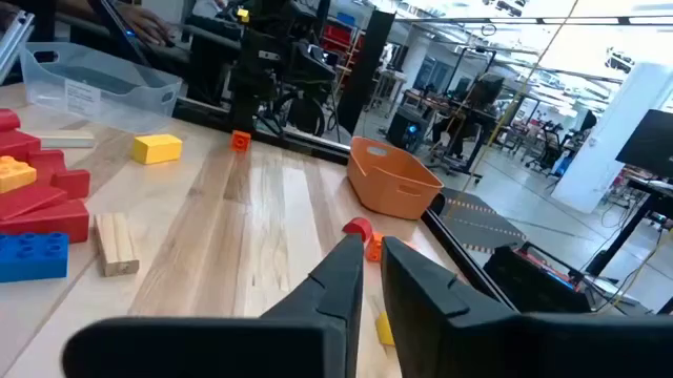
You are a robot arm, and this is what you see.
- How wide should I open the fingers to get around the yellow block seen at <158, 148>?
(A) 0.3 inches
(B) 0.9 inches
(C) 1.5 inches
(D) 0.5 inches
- C
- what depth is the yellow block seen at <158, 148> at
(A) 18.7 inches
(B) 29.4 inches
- A
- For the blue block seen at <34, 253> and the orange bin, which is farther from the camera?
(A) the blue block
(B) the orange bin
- B
